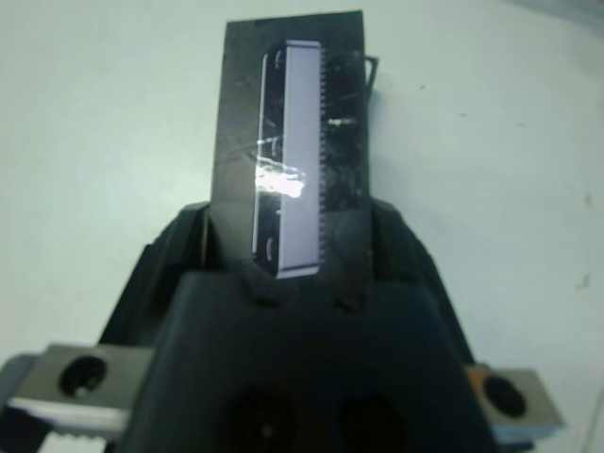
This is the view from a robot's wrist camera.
What's the depth to the point at <188, 160>? A rough figure will do.
19 cm
Between the point at <287, 232> and the point at <503, 121>, what's closest to the camera?
the point at <287, 232>
Where along the depth axis is the point at <388, 242>, counting from the camera? A rough figure will do.
8 cm
What's the range from the camera to the point at <176, 186>? A rough figure will do.
19 cm
Tell me if the point at <168, 175> is nearer to the camera than 10 cm. Reply YES or NO.
NO
For this image, determine the depth of the point at <137, 282>. A rough figure will do.
7 cm
What's the spatial distance between the point at <287, 232> and the point at <176, 186>? A rough figure will do.
13 cm
